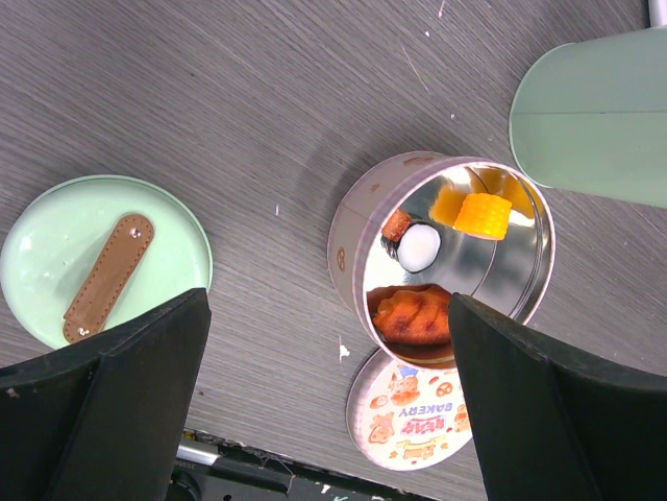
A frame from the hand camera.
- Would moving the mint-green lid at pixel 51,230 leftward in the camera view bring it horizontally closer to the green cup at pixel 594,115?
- no
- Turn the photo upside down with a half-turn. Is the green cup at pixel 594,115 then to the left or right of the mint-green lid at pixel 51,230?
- left
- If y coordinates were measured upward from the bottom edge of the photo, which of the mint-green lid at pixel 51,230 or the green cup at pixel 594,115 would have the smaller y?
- the mint-green lid
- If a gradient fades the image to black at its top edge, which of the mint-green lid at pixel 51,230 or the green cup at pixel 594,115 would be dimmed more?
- the green cup
